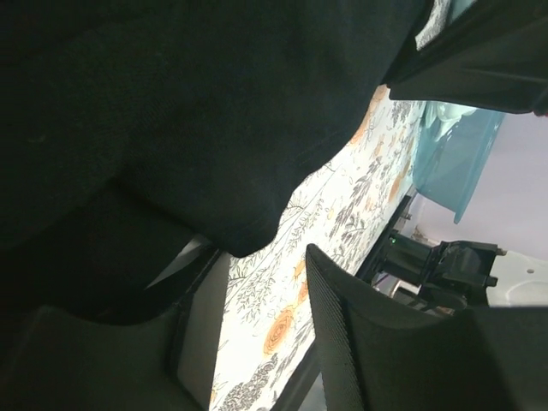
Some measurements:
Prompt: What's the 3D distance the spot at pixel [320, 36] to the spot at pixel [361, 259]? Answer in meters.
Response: 0.34

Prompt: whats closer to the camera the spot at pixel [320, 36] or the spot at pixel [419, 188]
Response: spot at pixel [320, 36]

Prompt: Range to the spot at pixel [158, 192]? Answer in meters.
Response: 0.09

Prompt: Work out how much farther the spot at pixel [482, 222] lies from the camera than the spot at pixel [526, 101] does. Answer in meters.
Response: 0.51

